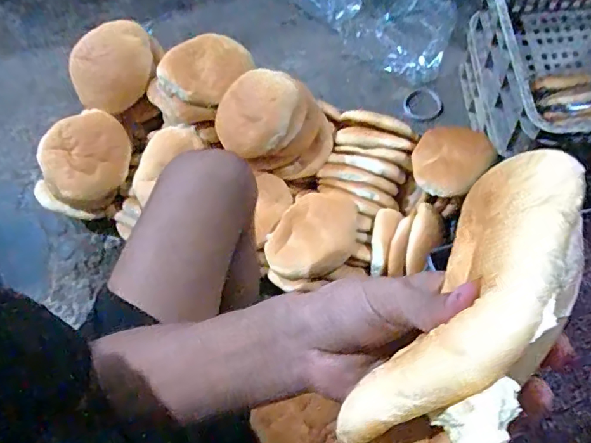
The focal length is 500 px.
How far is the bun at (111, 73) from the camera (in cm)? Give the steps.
Opposite edges: (115, 20), (115, 115)
True span: about 18.8 cm
Span in the image = 115 - 20 = 95 px
Depth = focal length * true span / span in the image = 500 * 18.8 / 95 = 98.9 cm
